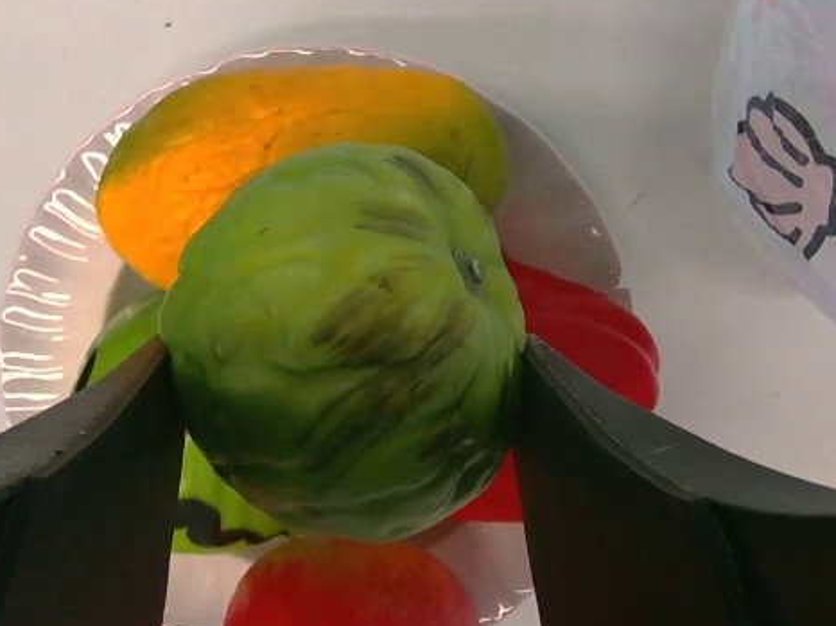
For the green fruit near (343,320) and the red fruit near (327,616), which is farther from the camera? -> Probably the red fruit.
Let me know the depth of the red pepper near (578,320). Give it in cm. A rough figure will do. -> The depth is 19cm.
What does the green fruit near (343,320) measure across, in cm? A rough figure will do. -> I'd put it at 6cm.
